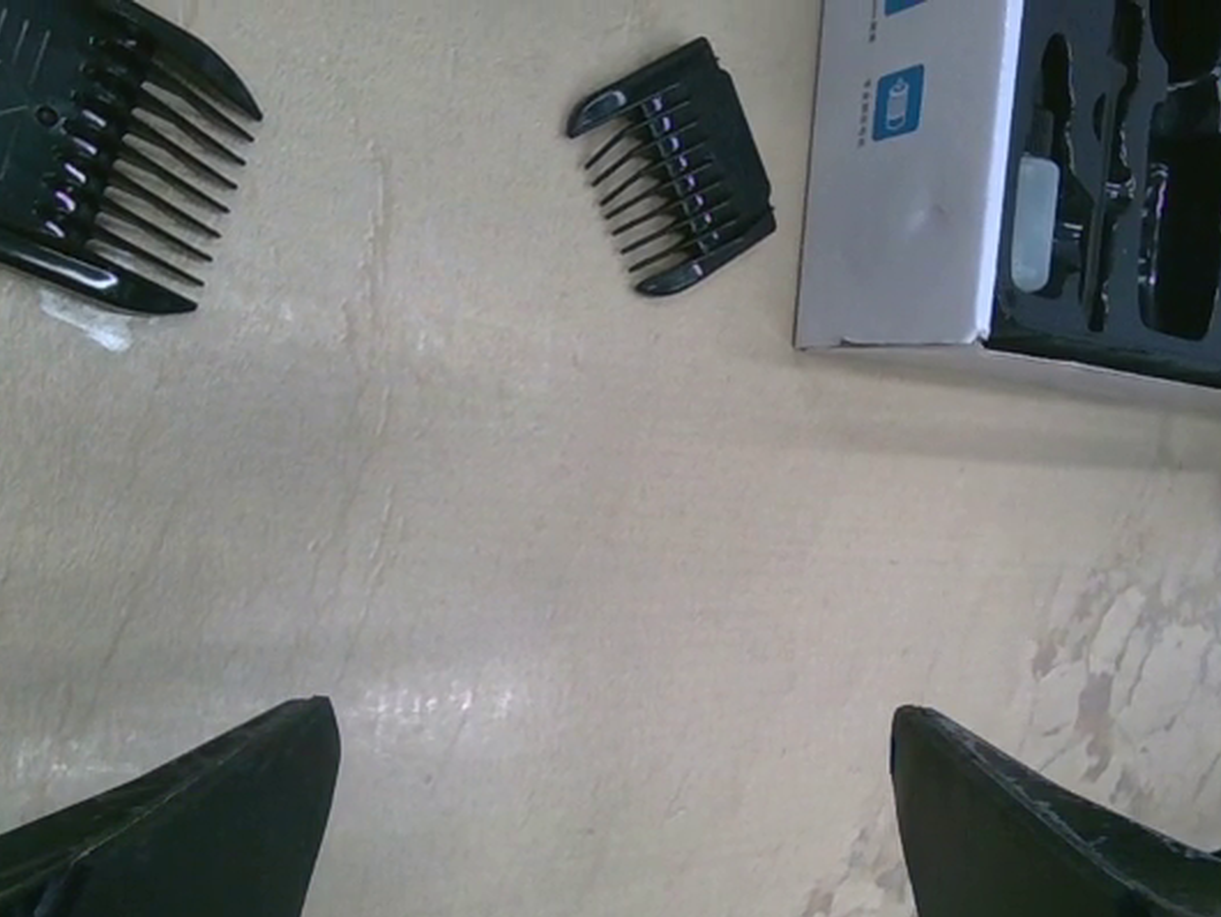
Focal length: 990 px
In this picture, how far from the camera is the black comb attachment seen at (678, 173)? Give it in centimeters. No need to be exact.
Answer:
It's about 23 centimeters away.
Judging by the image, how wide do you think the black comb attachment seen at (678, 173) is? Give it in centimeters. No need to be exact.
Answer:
It's about 4 centimeters across.
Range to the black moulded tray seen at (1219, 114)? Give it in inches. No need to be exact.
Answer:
The depth is 11 inches.
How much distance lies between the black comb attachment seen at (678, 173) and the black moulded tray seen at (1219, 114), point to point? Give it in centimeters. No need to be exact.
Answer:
roughly 18 centimeters
